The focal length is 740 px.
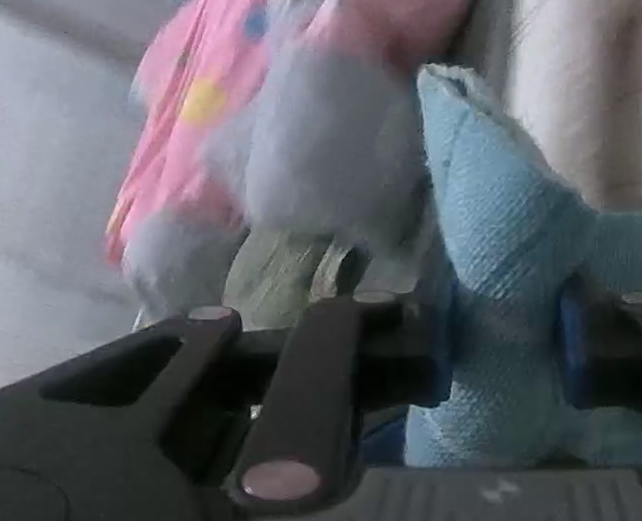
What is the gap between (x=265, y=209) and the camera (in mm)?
684

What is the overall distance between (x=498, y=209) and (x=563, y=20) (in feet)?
1.495

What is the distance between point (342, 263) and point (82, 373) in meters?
0.708

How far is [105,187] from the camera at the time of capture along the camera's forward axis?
306.0cm

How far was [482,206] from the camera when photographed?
0.357 ft

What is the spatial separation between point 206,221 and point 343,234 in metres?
0.432

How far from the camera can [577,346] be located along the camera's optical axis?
9.1 cm

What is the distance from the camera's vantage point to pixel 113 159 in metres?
3.090

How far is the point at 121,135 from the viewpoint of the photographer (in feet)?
10.225

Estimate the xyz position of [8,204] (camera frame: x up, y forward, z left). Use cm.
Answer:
(16.4, 289.3, 130.5)

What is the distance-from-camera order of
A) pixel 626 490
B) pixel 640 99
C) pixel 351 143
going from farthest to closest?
pixel 351 143
pixel 640 99
pixel 626 490

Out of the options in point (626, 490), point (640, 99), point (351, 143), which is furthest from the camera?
point (351, 143)

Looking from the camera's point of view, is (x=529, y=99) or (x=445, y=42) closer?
(x=529, y=99)

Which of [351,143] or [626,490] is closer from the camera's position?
[626,490]

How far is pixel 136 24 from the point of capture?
3.631 meters

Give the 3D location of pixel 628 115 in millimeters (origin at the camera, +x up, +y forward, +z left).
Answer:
(101, 489, -218)

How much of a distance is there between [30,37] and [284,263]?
8.796ft

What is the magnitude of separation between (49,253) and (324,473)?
3.080m

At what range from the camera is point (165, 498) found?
6.3cm

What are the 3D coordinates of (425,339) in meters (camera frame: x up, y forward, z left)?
(-0.010, 0.095, -0.013)

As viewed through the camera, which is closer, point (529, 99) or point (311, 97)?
point (529, 99)

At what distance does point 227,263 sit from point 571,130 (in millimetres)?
674

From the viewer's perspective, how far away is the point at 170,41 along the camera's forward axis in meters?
1.705
